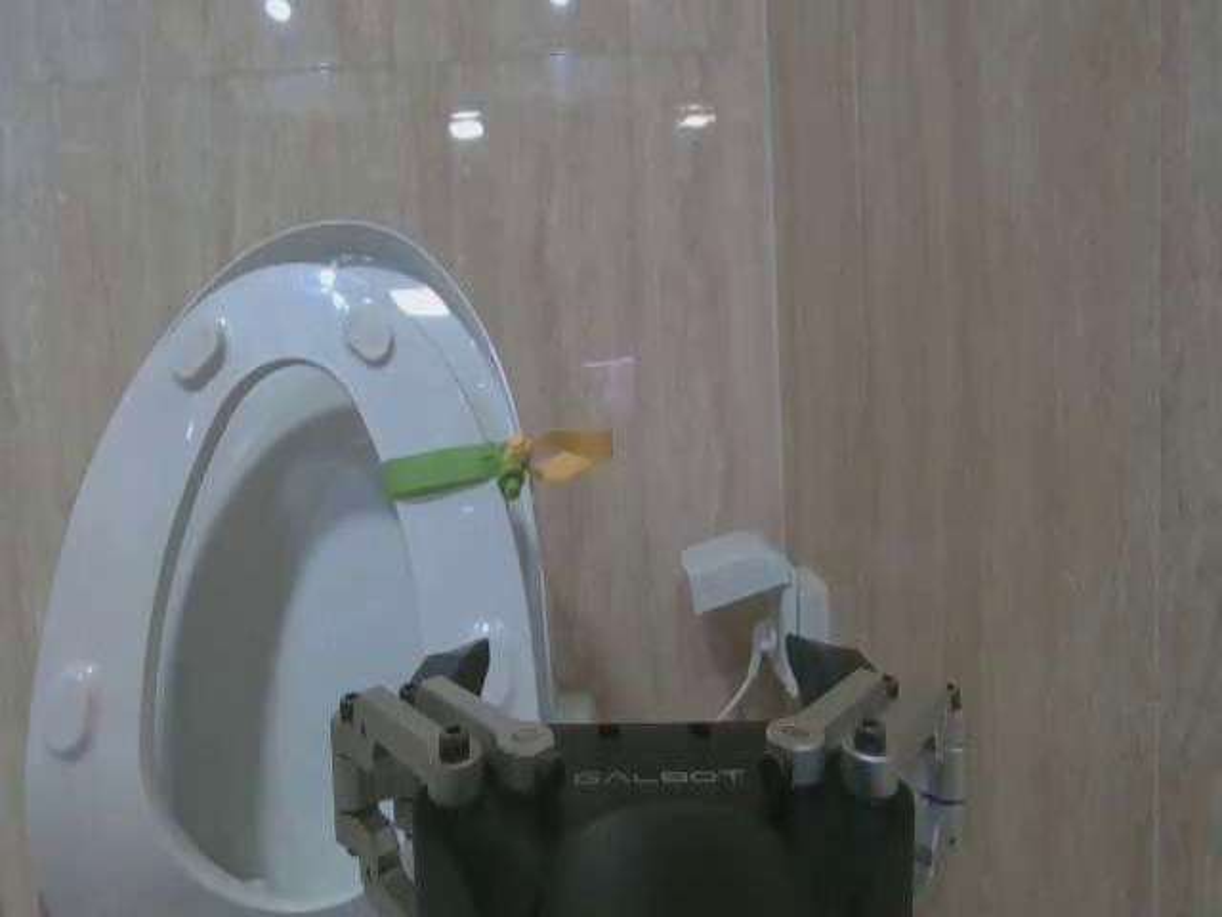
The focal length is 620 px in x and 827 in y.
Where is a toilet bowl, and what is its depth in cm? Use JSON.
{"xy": [243, 581], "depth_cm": 50.3}
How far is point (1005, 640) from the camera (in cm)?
42.2
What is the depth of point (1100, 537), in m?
0.34
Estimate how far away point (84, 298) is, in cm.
73.4
